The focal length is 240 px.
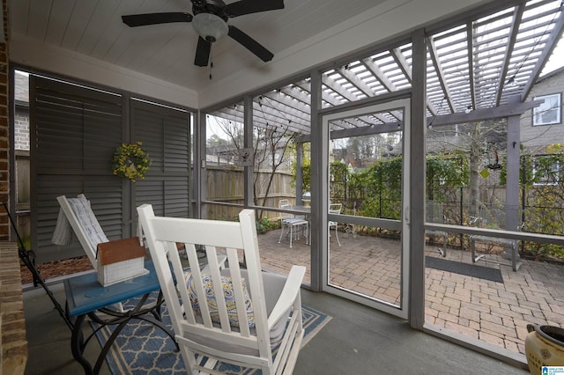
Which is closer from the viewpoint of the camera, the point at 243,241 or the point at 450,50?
the point at 243,241

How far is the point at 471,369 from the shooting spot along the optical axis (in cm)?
165

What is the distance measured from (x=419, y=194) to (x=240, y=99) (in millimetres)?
2860

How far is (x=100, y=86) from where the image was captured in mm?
3320

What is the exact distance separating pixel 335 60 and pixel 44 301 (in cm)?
404

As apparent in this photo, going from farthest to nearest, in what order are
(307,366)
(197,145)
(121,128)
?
1. (197,145)
2. (121,128)
3. (307,366)

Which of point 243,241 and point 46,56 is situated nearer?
point 243,241

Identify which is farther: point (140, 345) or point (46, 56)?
point (46, 56)

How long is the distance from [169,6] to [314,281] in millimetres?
3182

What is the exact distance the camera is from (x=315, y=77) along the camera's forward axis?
109 inches

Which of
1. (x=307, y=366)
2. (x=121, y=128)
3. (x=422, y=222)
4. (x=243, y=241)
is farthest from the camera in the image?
(x=121, y=128)

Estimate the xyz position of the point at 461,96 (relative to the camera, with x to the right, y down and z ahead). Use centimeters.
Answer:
(168, -85, 224)

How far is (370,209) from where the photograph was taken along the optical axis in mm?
2561

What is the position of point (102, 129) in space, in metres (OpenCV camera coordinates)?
(-2.49, -0.80, 3.32)

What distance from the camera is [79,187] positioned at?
316 centimetres

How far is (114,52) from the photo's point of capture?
121 inches

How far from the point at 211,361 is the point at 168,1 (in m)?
2.83

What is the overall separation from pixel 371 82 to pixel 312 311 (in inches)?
95.0

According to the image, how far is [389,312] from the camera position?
2.29m

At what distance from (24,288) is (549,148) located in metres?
5.24

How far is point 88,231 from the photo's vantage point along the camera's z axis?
224cm

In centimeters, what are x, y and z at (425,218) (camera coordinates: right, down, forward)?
(126, 28, 211)

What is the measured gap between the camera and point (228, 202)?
412 centimetres
